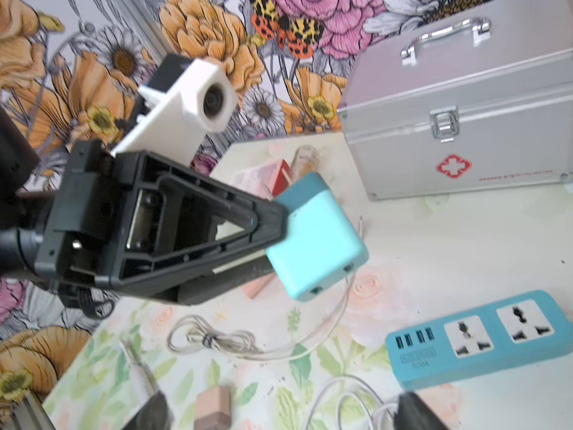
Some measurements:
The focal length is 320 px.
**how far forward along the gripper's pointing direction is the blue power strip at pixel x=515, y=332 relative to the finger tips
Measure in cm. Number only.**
16.5

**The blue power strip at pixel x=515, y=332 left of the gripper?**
no

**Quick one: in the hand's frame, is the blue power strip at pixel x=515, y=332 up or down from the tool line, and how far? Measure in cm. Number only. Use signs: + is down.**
13.2

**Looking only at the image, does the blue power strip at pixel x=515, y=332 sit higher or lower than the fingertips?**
higher

